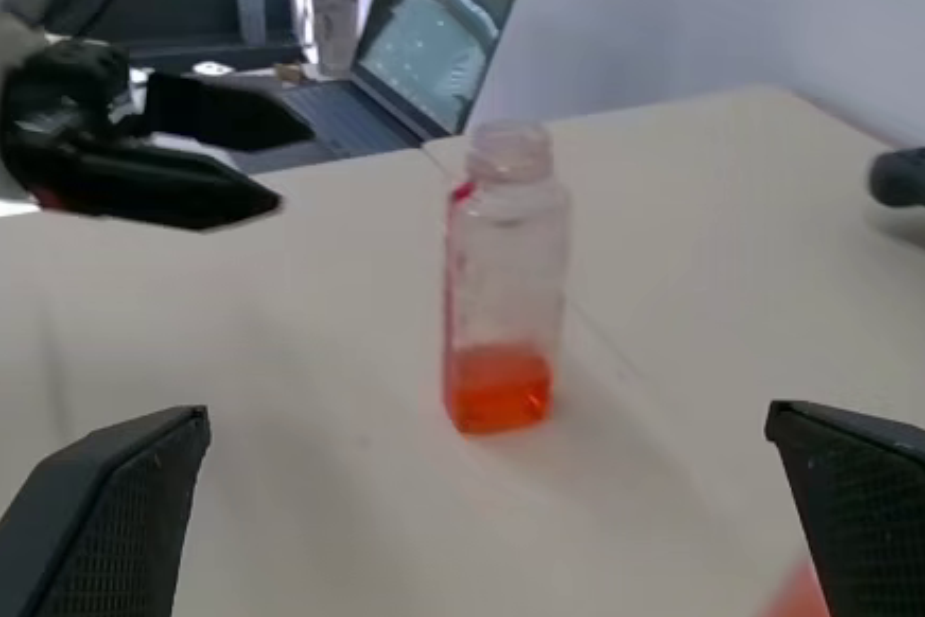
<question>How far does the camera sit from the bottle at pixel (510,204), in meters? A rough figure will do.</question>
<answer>0.37 m.</answer>
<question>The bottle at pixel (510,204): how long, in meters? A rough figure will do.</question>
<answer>0.15 m.</answer>
